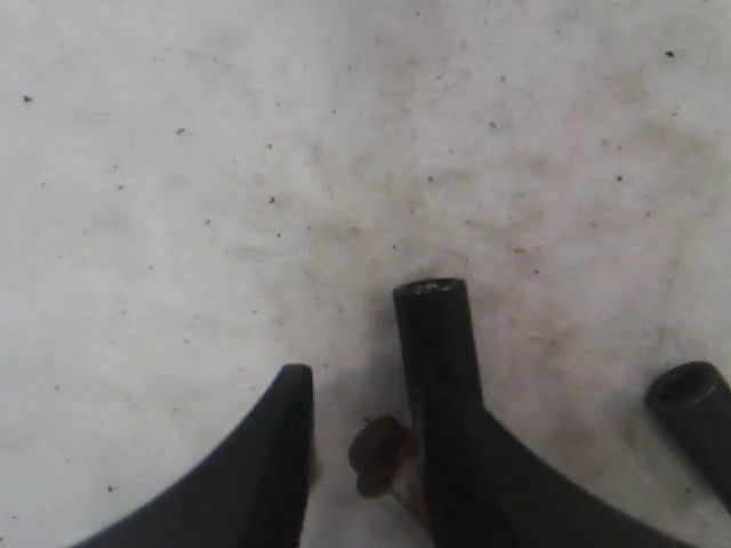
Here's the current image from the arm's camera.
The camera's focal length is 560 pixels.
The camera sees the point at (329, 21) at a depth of 0.140 meters.
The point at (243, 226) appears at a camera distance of 0.143 meters.
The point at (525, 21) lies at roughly 0.138 meters from the camera.
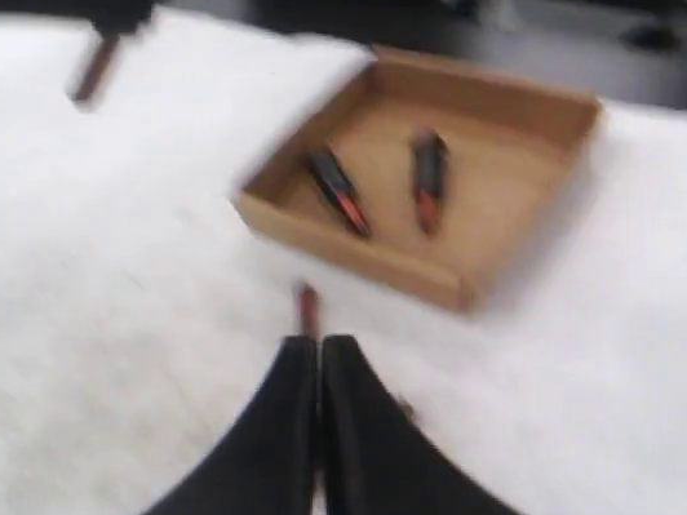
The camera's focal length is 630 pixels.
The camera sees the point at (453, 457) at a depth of 0.282 meters.
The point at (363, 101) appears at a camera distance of 0.417 meters.
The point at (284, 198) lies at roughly 0.373 meters from the camera.
